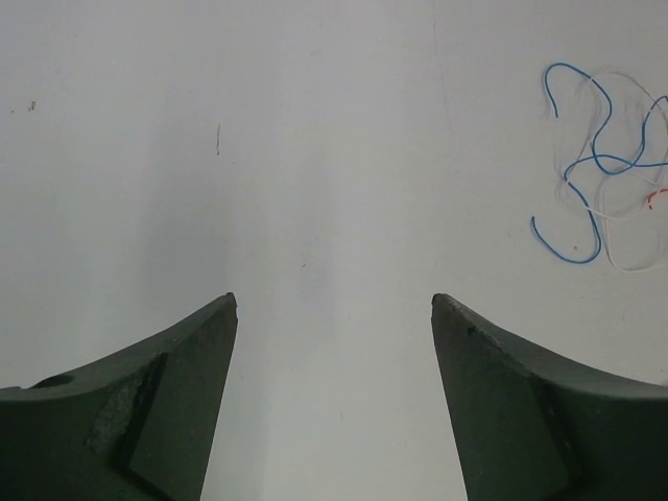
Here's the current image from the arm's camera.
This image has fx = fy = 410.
Prompt: Where along the depth axis is the spot at pixel (x=533, y=410), counting from the camera? Reply in plain English.
Response: Estimated at 2.9 in.

Prompt: Is the camera more than 30 in away from the spot at pixel (x=29, y=215)?
Response: No.

Prompt: Say the depth of the spot at pixel (x=576, y=66). Reply in plain English.
Response: 15.9 in from the camera.

Prompt: Taking depth into account, what's the distance between the spot at pixel (x=339, y=241) and the spot at pixel (x=29, y=215)? Reply in plain English.
Response: roughly 9.2 in

Prompt: delta depth the spot at pixel (x=627, y=36) vs the spot at pixel (x=339, y=241)? Reply in plain English.
Response: It's 3.2 in farther away.

Prompt: Is the spot at pixel (x=653, y=301) farther from the camera than the spot at pixel (x=157, y=193), or is it the other way around? Reply in plain English.
Response: The spot at pixel (x=653, y=301), it's more distant.

Prompt: Tell me the distance between the spot at pixel (x=627, y=36) and the spot at pixel (x=576, y=66). Reply in plain English.
Response: That's roughly 2.9 in.

